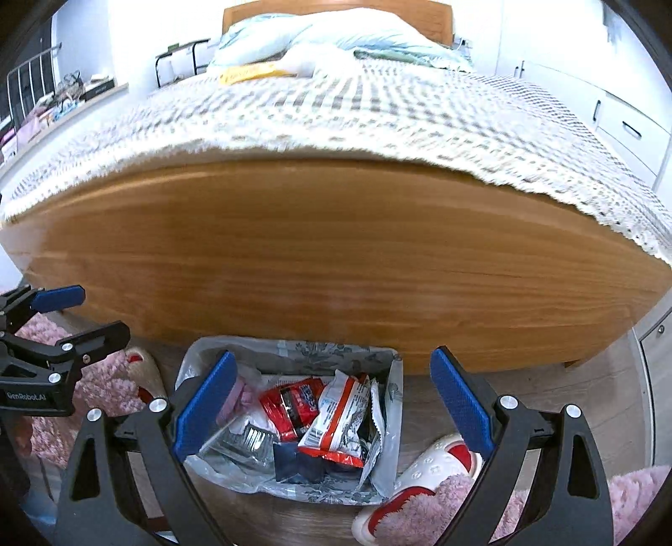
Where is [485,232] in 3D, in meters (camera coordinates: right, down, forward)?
(0.106, -0.032, 0.158)

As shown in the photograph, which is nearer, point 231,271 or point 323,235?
point 323,235

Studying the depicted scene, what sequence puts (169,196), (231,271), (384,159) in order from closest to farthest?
1. (384,159)
2. (169,196)
3. (231,271)

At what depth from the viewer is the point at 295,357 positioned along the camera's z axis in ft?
1.05

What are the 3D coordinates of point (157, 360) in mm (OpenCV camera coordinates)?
(-405, 188, 469)

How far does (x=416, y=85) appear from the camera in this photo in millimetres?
246

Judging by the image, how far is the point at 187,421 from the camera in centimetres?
6.2

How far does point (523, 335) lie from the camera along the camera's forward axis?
0.878 ft

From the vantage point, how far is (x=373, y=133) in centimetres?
13.2

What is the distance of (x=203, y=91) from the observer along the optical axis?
0.24m

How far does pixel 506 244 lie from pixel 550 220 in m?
0.04

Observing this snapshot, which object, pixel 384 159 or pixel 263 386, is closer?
pixel 384 159

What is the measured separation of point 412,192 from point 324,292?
12.0 cm

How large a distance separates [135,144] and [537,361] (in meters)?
0.62

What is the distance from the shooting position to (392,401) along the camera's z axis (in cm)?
26.7

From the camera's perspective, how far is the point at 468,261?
7.10 inches

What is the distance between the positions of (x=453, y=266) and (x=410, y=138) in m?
0.10

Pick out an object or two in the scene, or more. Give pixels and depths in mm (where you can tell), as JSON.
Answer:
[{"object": "white knitted blanket", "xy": [336, 126], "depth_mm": 133}, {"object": "clear plastic bag", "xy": [328, 352]}, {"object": "cluttered shelf", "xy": [63, 101]}]
